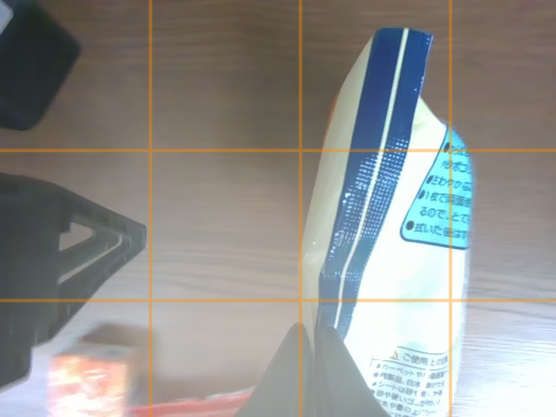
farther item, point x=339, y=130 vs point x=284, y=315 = point x=284, y=315
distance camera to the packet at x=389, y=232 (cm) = 9.3
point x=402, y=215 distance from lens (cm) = 9.3
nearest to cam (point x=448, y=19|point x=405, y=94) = point x=405, y=94
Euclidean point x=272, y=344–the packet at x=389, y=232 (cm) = 21.6
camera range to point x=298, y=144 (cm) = 26.4
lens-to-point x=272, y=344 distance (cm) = 28.4
